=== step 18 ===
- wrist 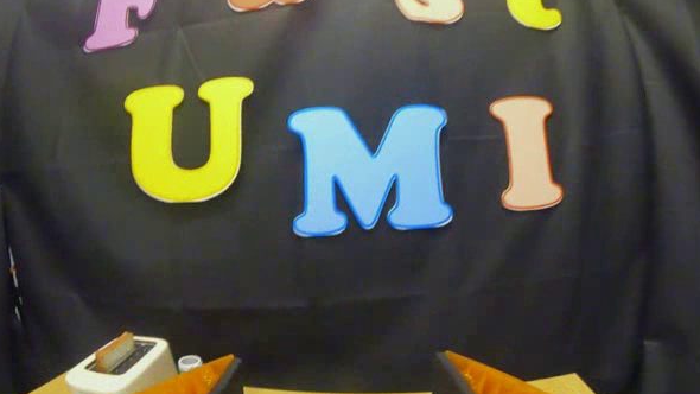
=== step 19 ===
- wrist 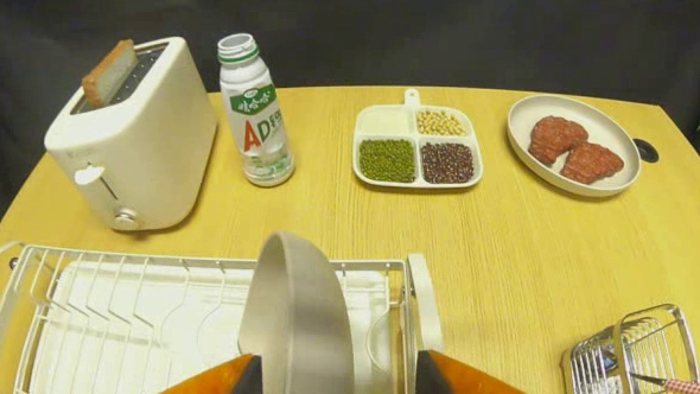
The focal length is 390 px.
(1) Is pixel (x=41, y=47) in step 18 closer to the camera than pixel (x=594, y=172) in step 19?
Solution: No
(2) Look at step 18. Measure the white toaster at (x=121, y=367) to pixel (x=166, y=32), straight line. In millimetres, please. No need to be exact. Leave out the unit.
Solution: 839
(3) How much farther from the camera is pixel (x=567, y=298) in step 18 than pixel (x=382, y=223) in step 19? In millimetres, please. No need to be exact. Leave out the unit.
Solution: 407
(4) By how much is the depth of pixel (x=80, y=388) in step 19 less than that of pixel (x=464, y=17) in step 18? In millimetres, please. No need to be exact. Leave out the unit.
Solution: 572
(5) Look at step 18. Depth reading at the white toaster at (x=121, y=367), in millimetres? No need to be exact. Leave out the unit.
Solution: 479
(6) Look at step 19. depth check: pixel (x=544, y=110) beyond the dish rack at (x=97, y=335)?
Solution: Yes
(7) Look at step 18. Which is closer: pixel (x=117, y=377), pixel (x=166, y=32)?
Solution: pixel (x=117, y=377)
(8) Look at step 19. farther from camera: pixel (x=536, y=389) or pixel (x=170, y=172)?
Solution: pixel (x=170, y=172)
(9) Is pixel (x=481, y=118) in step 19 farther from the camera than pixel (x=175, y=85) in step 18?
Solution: No
